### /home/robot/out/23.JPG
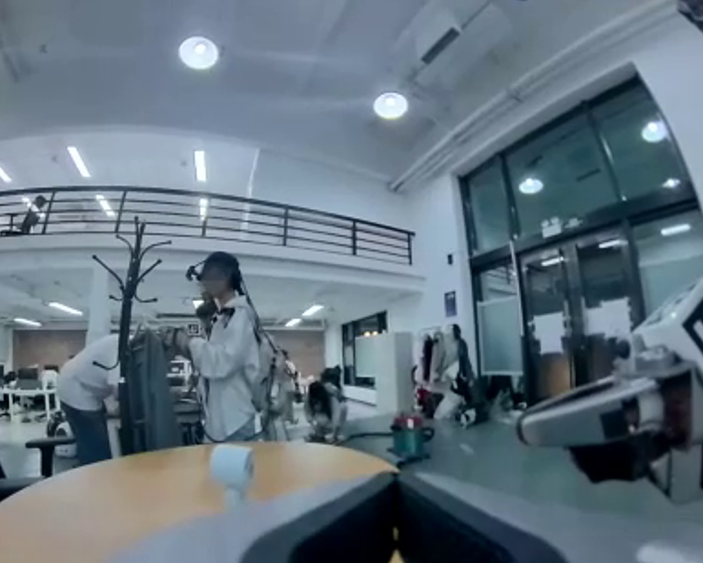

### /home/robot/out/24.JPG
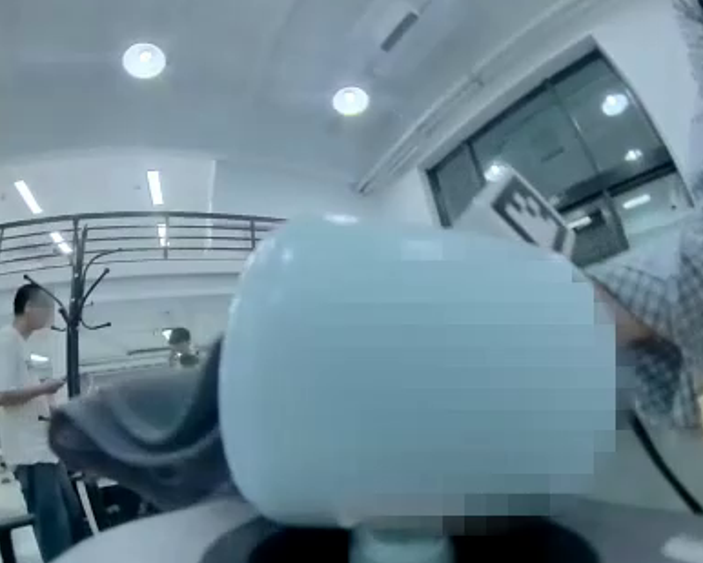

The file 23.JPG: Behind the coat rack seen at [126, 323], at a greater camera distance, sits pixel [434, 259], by 3.76 metres.
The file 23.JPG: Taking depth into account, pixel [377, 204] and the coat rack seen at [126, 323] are 4.79 metres apart.
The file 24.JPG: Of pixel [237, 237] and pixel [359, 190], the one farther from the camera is pixel [359, 190].
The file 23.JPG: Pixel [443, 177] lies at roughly 4.82 metres from the camera.
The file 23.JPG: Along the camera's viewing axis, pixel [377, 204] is 5.30 metres out.
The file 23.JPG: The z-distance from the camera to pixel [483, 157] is 4.19 metres.
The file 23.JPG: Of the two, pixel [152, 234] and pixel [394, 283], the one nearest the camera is pixel [152, 234].
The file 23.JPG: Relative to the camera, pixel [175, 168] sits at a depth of 5.12 metres.
